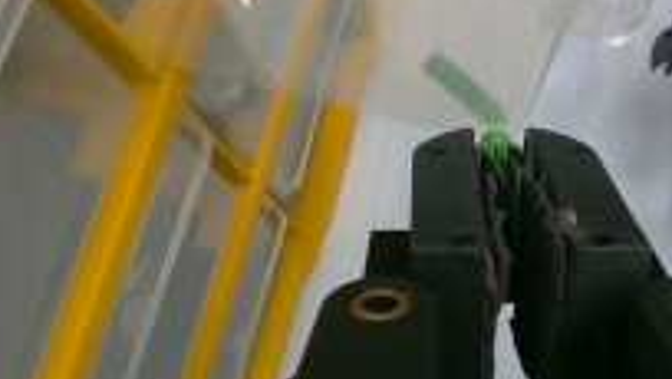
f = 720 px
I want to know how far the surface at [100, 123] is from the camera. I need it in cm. ~19 centimeters
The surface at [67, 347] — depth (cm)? ~19 centimeters
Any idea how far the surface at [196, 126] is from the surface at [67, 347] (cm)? ~7 centimeters
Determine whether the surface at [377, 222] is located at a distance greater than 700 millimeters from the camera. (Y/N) N
